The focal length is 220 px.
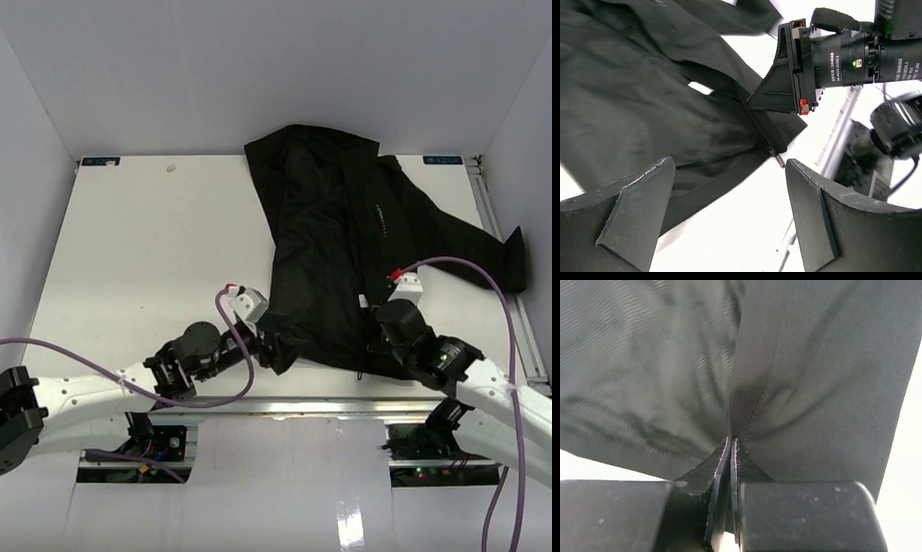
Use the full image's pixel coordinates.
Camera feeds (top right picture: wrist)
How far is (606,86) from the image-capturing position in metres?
0.29

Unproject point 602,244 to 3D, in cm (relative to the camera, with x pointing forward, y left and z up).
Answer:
(7.4, 4.5, -3.6)

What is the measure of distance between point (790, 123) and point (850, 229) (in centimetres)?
34.6

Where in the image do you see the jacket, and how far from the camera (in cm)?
[633,108], 29.4 cm

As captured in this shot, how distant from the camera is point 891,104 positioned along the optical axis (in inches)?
12.82

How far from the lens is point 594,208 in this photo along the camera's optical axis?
69 mm

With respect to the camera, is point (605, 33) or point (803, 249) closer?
point (803, 249)

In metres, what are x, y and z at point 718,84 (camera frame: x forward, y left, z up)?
(0.366, 0.030, 0.088)

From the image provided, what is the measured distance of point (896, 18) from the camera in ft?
0.58

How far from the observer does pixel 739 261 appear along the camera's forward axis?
26.7cm

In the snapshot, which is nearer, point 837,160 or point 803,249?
point 803,249

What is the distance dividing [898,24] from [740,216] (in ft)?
0.86

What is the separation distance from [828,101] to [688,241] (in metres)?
0.42

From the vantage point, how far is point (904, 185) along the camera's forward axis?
438mm

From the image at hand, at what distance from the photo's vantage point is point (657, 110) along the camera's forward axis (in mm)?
307

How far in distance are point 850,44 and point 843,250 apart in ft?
0.68

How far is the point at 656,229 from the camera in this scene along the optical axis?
0.396 feet
